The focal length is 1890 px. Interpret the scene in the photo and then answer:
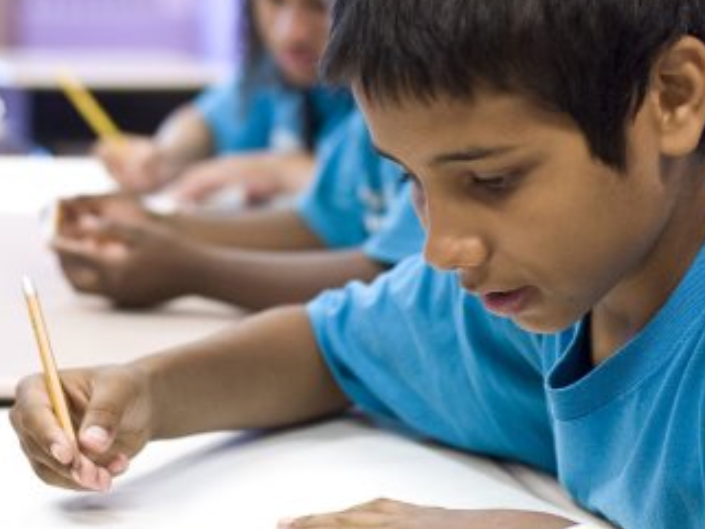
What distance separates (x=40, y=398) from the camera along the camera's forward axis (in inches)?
48.6

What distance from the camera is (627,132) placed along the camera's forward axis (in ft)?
3.37

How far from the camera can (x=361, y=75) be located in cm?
105

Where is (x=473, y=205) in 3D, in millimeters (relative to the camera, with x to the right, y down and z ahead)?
(65, -32, 1021)

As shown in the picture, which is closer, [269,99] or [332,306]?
[332,306]

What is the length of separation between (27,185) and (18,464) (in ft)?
4.03

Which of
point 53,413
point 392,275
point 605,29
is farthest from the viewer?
point 392,275

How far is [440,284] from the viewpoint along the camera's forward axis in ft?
4.56

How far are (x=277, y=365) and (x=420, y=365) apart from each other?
0.38 feet

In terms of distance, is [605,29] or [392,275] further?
[392,275]

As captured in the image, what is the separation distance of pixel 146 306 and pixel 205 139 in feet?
4.16

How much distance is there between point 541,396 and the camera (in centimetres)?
131

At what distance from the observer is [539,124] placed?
101 centimetres

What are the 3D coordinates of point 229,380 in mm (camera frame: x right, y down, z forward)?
(-90, 85, 1380)

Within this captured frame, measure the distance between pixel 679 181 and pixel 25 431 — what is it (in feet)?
1.47

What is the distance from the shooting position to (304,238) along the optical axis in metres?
2.18

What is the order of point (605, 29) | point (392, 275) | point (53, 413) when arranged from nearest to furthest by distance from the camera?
1. point (605, 29)
2. point (53, 413)
3. point (392, 275)

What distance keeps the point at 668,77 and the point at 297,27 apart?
1195 millimetres

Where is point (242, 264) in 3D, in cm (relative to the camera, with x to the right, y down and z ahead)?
(-11, 0, 182)

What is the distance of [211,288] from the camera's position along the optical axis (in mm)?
1813

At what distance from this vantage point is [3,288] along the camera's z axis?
1897 mm

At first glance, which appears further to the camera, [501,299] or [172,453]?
[172,453]

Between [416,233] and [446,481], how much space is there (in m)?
0.50
